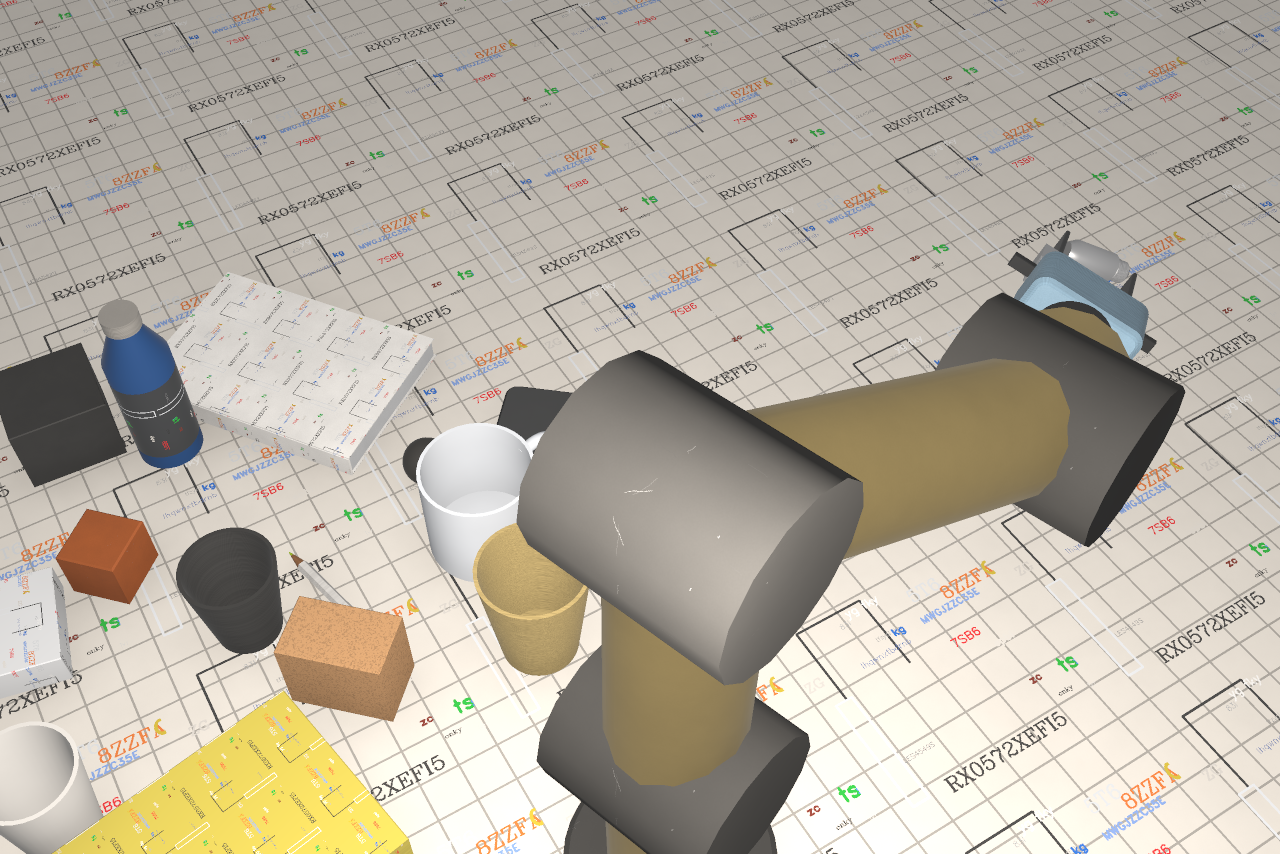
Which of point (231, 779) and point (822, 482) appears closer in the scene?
point (822, 482)

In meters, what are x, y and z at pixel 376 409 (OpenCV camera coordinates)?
(-0.224, -0.015, 1.200)

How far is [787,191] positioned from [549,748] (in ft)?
2.487

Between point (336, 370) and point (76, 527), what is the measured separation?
254 millimetres

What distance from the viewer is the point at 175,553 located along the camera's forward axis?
3.718ft

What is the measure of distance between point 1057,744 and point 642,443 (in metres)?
0.558

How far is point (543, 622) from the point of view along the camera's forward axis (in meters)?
0.983

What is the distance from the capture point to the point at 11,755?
94.1 cm

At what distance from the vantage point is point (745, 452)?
0.607m

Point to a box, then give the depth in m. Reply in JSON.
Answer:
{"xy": [57, 415], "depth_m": 1.143}

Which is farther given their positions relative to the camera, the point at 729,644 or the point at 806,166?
the point at 806,166

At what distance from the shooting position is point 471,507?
115.7 cm

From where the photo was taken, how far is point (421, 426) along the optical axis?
1217 mm

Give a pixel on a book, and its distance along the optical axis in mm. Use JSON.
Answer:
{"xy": [296, 370], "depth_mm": 1229}

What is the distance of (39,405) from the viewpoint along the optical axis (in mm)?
1150

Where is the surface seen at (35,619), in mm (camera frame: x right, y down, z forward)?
(-453, 144, 1060)

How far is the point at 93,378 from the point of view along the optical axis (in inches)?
45.99

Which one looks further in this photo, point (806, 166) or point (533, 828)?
point (806, 166)

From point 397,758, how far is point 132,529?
27.8 centimetres
